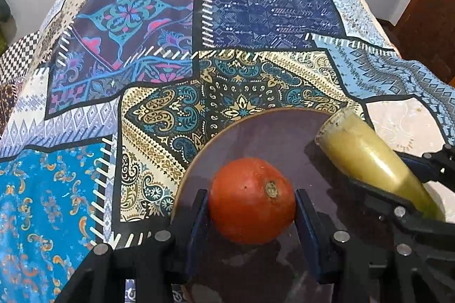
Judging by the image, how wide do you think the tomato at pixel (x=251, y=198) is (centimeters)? About 4.3 cm.
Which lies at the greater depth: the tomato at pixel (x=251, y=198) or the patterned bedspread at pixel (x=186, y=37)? The patterned bedspread.
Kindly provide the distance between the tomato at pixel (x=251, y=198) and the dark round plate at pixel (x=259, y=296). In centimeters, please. About 7.2 cm.
